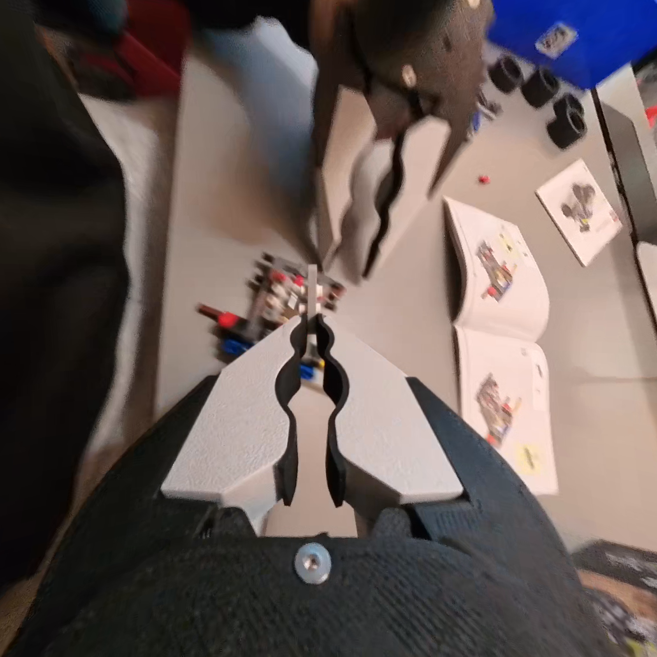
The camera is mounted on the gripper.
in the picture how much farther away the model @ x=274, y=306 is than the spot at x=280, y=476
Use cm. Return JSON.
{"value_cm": 12.7}
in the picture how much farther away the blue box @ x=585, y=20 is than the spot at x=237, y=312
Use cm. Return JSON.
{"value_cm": 22.4}
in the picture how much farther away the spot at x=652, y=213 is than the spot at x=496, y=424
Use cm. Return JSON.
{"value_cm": 25.5}
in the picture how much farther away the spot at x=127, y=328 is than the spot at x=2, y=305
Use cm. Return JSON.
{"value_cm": 8.6}
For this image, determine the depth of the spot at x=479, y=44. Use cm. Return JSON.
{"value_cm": 18.0}
